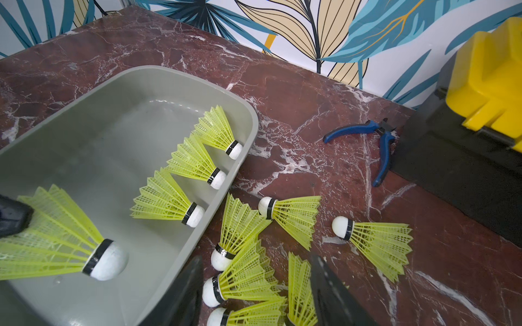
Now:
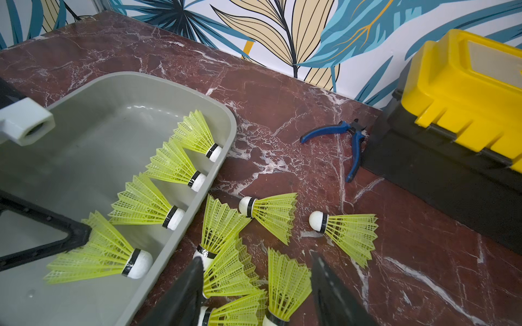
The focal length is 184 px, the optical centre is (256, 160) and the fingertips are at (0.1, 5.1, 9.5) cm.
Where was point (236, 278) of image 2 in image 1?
[257, 283]
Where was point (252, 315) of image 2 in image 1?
[273, 324]
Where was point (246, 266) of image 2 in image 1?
[265, 270]
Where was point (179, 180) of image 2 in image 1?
[198, 177]
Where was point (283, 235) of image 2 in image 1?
[305, 240]
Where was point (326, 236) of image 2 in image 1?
[350, 243]
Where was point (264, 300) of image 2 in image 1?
[284, 307]
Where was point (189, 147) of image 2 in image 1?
[209, 143]
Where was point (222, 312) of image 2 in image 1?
[240, 317]
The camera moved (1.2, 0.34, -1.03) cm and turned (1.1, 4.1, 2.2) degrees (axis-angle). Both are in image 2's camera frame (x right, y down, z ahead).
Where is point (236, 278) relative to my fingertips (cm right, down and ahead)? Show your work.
In image 1: (257, 283)
Lens distortion: small, but non-square pixels can throw off triangulation
Depth ≈ 18.2 cm
Right of the camera ≈ -1.9 cm
Down from the camera ≈ 10.9 cm
Offset = (right, down, depth) − fingertips = (-1.9, 10.9, 18.2) − (0.1, 5.1, 9.5) = (-2.0, 5.8, 8.7) cm
Between the fingers? no
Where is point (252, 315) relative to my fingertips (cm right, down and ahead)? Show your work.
In image 1: (273, 324)
Lens distortion: small
Without the rotation = (273, 324) rotated by (-1.1, -4.1, -2.2) degrees = (266, 329)
Disparity in x = 266 − 252 = 14 px
Pixels from centre = 266 − 256 = 10 px
Depth = (focal length × move right − pixels from centre × move ahead) ÷ disparity = (184 × 1.2 − 10 × (-1.03)) ÷ 14 = (220.8 − (-10.3)) ÷ 14 = 231.1 ÷ 14 = 16.5 cm
Right of the camera ≈ -0.3 cm
Down from the camera ≈ 13.0 cm
Offset = (right, down, depth) − fingertips = (-0.3, 13.0, 16.5) − (0.1, 5.1, 9.5) = (-0.4, 7.9, 7.0) cm
Between the fingers? no
